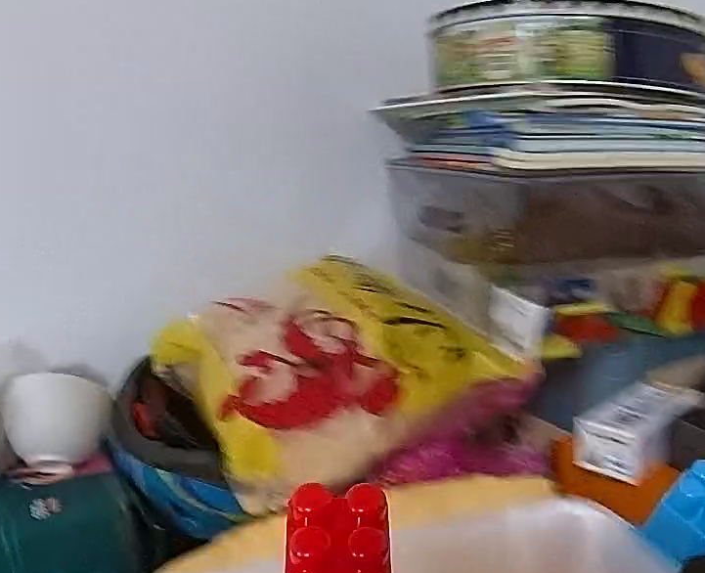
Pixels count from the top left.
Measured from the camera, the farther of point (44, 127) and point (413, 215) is point (413, 215).
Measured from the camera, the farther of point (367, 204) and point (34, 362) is point (367, 204).
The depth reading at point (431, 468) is 553 millimeters.
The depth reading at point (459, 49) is 559 millimeters.
